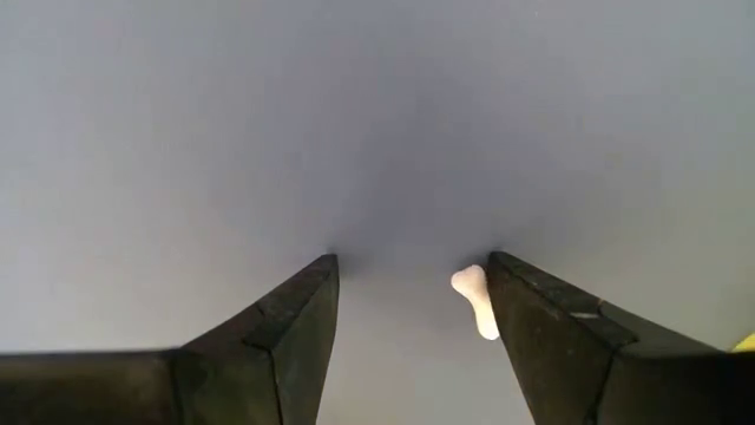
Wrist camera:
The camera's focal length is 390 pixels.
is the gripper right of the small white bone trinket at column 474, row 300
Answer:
no
